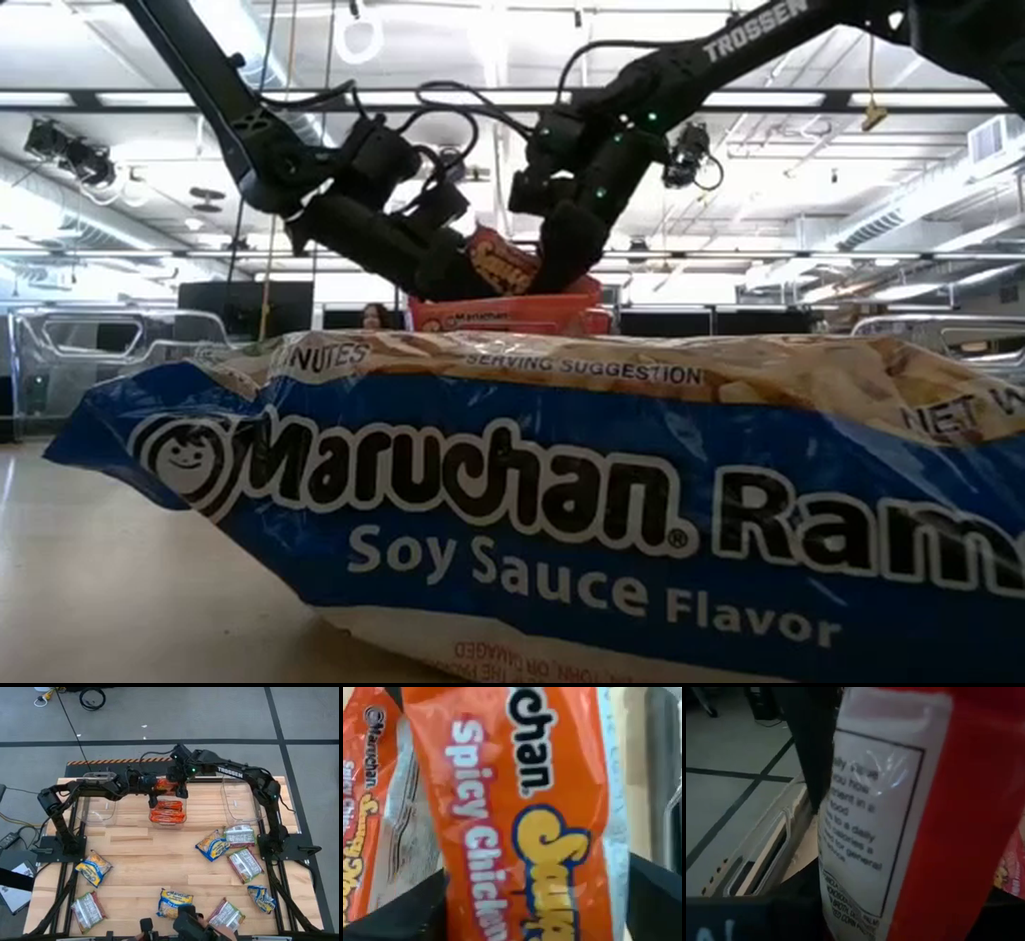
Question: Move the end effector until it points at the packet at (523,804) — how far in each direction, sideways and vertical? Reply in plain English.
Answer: That's 10 mm left and 33 mm up.

